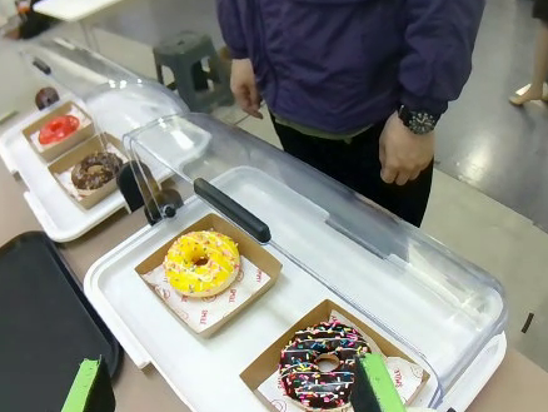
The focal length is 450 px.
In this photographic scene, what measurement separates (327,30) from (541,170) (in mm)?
1692

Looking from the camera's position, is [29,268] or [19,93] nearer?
[29,268]

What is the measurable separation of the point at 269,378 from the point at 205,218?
0.25 m

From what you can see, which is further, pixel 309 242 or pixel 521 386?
pixel 309 242

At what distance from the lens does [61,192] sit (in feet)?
2.42

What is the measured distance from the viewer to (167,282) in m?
0.56

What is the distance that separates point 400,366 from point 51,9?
6.543 ft

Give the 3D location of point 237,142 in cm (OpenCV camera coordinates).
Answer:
(-5.4, -9.3, 65.5)

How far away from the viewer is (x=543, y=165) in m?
1.83

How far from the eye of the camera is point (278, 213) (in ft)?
2.05

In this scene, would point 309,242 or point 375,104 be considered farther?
point 375,104

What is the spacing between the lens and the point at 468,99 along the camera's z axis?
225.8 cm

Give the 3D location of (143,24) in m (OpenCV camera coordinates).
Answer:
(-1.096, -1.547, 3.525)

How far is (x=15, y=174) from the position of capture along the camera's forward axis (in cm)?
81.3

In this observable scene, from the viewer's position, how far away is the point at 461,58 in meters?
0.51

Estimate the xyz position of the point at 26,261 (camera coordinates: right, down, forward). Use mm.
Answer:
(-387, 84, 634)

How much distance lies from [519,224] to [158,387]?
1.61 m

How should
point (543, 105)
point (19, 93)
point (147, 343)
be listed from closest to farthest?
point (147, 343)
point (543, 105)
point (19, 93)

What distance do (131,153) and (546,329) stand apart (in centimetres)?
140.3

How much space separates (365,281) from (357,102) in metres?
0.27

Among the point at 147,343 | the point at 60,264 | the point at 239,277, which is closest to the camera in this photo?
the point at 147,343

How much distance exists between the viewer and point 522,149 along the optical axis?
192.8 cm

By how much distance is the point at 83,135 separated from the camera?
831 millimetres
